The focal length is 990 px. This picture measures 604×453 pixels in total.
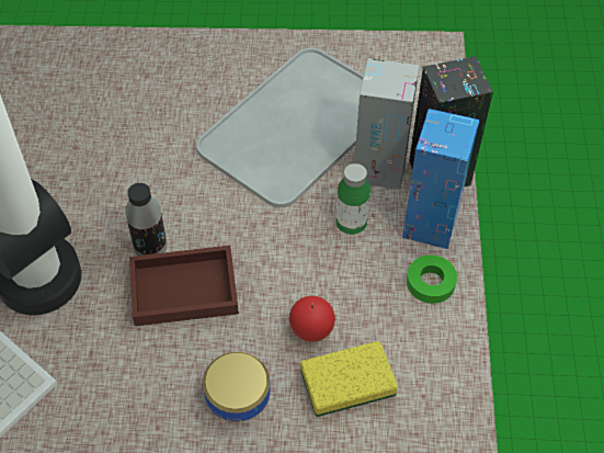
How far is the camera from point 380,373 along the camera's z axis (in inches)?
49.94

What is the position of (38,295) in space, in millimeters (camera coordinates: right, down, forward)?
(-354, 93, 1319)

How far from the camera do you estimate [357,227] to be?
1410 mm

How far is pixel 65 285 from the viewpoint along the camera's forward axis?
1329mm

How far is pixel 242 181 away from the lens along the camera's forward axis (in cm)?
146.3

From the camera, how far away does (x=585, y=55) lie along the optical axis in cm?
280.2

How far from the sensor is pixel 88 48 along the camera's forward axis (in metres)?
1.634

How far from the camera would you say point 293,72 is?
1598 millimetres

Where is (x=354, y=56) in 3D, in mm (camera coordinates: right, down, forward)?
(85, -275, 1623)

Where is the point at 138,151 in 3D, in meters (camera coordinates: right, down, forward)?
(-0.249, -0.114, 1.508)

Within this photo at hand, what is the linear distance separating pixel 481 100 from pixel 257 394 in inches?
18.85

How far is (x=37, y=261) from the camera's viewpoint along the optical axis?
4.217 feet

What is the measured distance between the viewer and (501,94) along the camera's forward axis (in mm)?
2718
